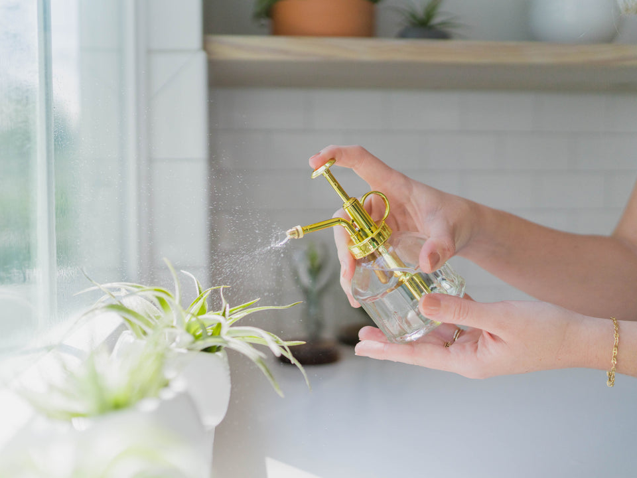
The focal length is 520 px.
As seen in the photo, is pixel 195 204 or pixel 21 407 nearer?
pixel 21 407

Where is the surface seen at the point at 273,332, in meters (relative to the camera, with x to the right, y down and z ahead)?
(-0.07, 0.14, 0.74)

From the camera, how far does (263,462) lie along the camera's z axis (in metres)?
0.48

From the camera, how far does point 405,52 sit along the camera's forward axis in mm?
684

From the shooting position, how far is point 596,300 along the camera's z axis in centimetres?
66

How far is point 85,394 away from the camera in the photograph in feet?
0.72

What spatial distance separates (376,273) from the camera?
45 centimetres

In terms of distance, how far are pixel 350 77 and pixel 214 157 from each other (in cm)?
23

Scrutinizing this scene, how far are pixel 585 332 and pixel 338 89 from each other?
55 cm

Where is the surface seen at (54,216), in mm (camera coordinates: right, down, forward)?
(-219, -19, 425)

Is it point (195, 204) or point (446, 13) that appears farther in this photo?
point (446, 13)

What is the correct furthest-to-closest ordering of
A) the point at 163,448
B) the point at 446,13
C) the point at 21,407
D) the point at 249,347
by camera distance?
1. the point at 446,13
2. the point at 249,347
3. the point at 21,407
4. the point at 163,448

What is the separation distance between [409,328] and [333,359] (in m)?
0.30

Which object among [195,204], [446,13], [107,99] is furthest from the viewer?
[446,13]

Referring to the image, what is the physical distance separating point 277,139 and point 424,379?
1.39 feet

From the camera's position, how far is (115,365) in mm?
259

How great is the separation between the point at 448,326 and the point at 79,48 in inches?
17.7

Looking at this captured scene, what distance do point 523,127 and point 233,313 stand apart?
2.18ft

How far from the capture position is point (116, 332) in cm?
52

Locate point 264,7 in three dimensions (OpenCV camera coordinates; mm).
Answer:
(-76, -325, 724)

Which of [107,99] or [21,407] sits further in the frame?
[107,99]

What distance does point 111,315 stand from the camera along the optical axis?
1.71ft

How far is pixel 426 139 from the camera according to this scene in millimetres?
870
